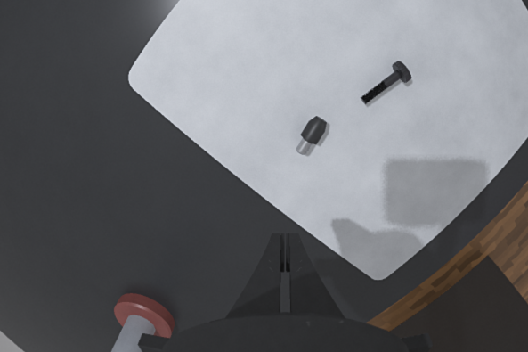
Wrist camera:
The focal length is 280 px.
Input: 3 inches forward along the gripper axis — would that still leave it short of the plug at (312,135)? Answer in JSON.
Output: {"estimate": true}
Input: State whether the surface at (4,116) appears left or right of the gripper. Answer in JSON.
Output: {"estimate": "left"}
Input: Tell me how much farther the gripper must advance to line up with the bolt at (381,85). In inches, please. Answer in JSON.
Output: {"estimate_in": 4.2}
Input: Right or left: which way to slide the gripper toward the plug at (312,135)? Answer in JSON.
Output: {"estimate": "right"}
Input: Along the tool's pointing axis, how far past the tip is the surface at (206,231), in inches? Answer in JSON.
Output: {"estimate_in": 4.5}
